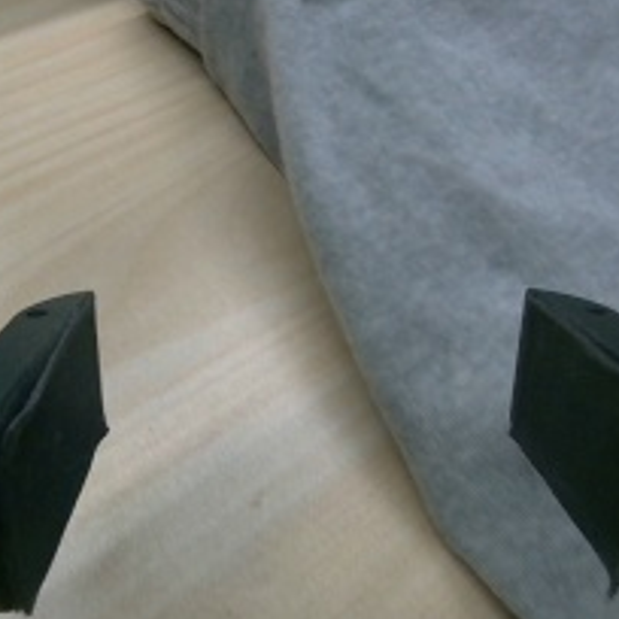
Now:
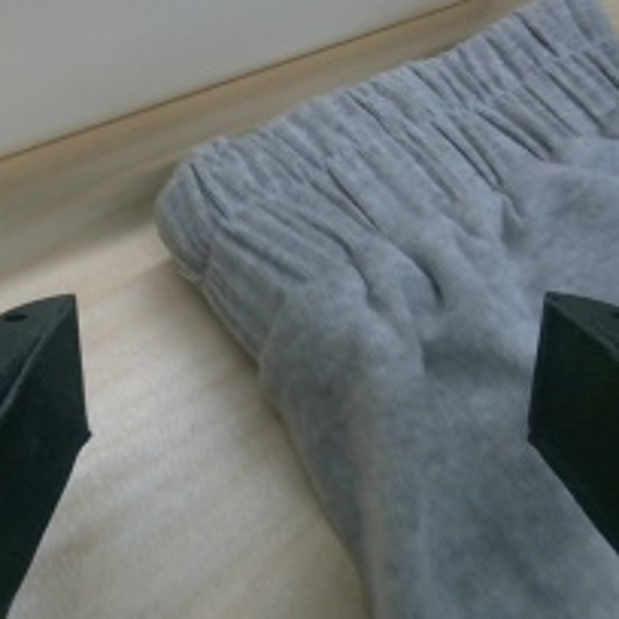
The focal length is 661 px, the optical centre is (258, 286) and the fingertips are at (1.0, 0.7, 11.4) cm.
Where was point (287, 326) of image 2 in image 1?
out of view
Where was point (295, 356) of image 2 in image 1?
[216, 9]
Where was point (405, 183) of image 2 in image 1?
out of view
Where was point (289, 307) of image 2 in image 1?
out of view
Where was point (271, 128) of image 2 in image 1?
out of view
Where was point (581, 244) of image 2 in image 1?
out of view
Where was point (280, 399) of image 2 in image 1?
[218, 62]
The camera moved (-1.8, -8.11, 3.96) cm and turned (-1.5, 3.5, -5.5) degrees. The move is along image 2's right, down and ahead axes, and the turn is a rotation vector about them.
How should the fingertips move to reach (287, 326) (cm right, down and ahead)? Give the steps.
Same point in image 1: out of view, so can't triangulate
Depth ≈ 11.2 cm
Right of the camera = (x − centre x) × depth ÷ focal length = (287 − 258) × 11.2 ÷ 661 = 0.5 cm
Down from the camera = (y − centre y) × depth ÷ focal length = (326 − 286) × 11.2 ÷ 661 = 0.7 cm
From the fingertips = (right, down, depth) − fingertips = (0.5, 0.7, 11.2) − (1.0, 0.7, 11.4) = (-0.5, 0.0, -0.2) cm
Would closing now pinch that exact spot? yes
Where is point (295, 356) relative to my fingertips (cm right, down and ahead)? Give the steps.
Same point in image 1: (216, 9)
Lens distortion: small
With the camera's turn undone = (216, 9) rotated by (1.5, -3.5, 5.5) degrees = (203, -18)
Shift in y = -18 − 356 = -374 px
Pixels from centre = -18 − 286 = -304 px
Depth = (focal length × move down − pixels from centre × move ahead) ÷ shift = (661 × (-8.11) − (-304) × 3.96) ÷ (-374) = (-5360.71 − (-1203.84)) ÷ (-374) = -4156.87 ÷ (-374) = 11.1 cm
Right of the camera = (x − centre x) × depth ÷ focal length = (295 − 258) × 11.1 ÷ 661 = 0.6 cm
Down from the camera = (y − centre y) × depth ÷ focal length = (356 − 286) × 11.1 ÷ 661 = 1.2 cm
From the fingertips = (right, down, depth) − fingertips = (0.6, 1.2, 11.1) − (1.0, 0.7, 11.4) = (-0.4, 0.5, -0.3) cm
Would closing now pinch that exact spot? yes
